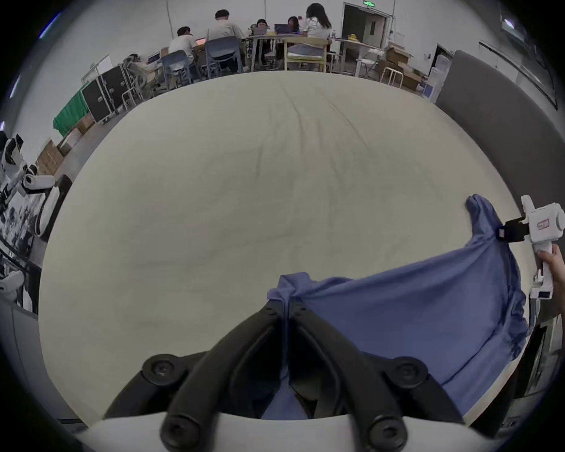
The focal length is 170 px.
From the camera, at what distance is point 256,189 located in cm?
26.1

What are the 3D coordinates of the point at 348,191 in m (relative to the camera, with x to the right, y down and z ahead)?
(0.104, -0.055, 0.259)

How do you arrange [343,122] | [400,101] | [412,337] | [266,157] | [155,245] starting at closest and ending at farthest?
[412,337] → [155,245] → [266,157] → [343,122] → [400,101]

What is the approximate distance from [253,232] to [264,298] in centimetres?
8.7

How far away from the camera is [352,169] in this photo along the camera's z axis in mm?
282

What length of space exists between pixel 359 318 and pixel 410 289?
0.076m

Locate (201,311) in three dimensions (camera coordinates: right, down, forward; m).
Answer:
(-0.097, 0.102, 0.177)

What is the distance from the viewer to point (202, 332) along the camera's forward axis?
6.49 inches

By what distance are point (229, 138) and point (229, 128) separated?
0.046 meters

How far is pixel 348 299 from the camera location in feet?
0.536

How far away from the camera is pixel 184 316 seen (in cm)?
17.3

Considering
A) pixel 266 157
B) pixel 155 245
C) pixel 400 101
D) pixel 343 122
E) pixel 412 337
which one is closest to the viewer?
pixel 412 337

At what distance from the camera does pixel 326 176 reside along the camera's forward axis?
0.274m

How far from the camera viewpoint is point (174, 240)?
0.221 meters

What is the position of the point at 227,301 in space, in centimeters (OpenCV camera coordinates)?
(-6.4, 8.8, 18.4)

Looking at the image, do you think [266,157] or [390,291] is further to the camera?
[266,157]

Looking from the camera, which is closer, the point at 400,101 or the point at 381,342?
the point at 381,342

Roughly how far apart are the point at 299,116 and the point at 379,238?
344 millimetres

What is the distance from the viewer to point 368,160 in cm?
29.8

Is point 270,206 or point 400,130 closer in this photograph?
point 270,206

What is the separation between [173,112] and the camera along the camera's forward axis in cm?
46.3

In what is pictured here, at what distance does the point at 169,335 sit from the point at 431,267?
0.360m

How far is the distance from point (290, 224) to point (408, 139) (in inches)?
16.65
